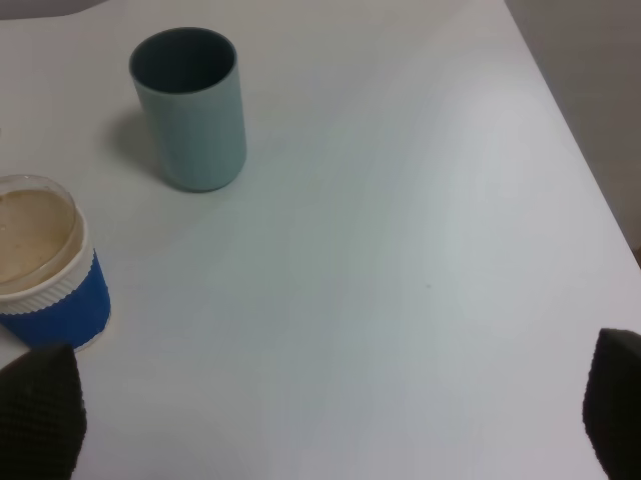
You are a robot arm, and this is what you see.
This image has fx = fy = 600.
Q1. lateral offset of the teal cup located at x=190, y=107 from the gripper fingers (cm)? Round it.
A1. left 8 centimetres

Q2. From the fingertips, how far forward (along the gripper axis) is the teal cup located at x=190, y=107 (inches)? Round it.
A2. 11 inches

